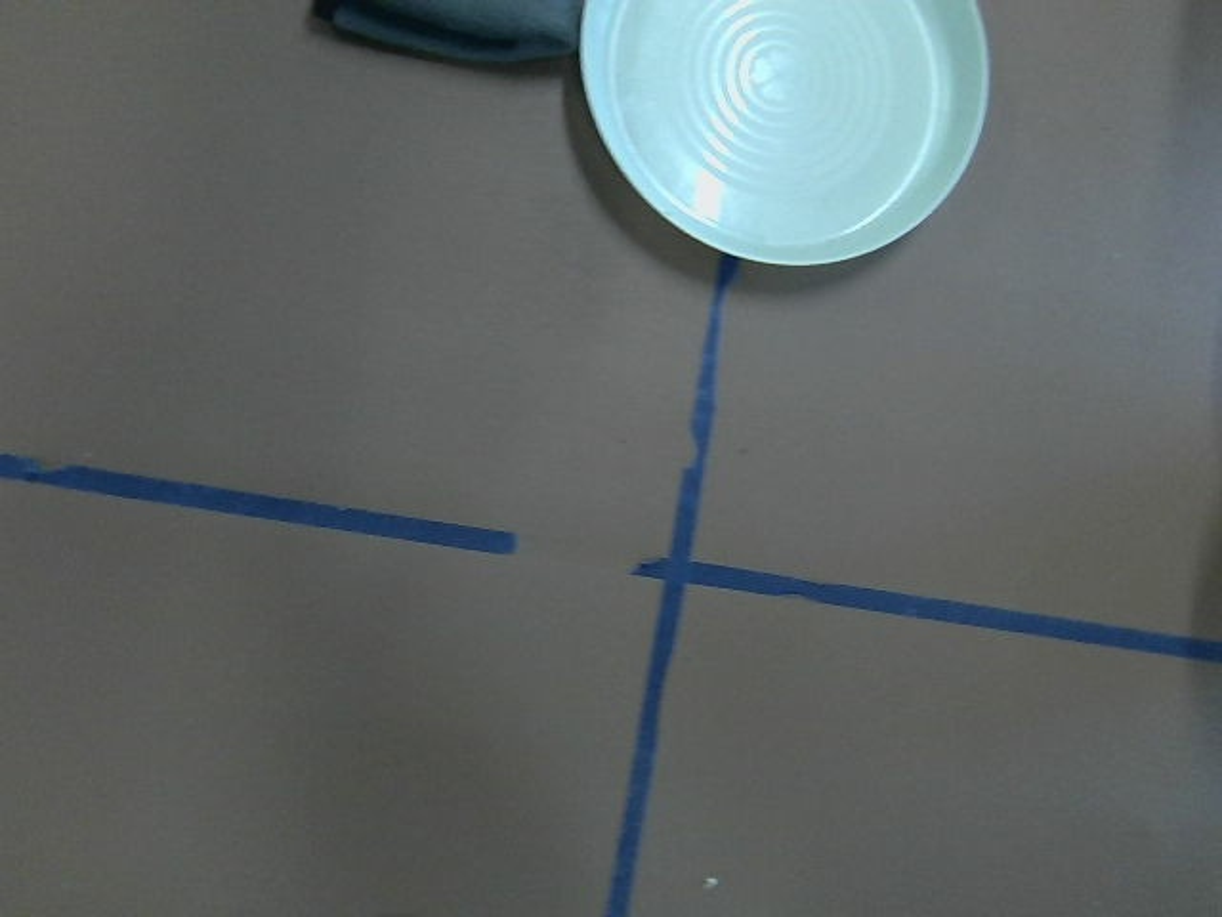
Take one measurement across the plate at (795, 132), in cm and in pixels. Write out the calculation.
Physical size ≈ 17.8 cm
Opposite edges: (600, 132), (980, 132)
Apparent size = 980 - 600 = 380 px
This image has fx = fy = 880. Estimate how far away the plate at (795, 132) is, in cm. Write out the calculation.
Distance from the camera = focal length * physical size / apparent size = 880 * 17.8 / 380 = 41.2 cm
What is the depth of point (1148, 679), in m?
0.42
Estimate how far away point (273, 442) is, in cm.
36.9
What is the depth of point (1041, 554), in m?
0.41
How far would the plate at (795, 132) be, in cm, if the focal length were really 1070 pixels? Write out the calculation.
Distance from the camera = focal length * physical size / apparent size = 1070 * 17.8 / 380 = 50.1 cm
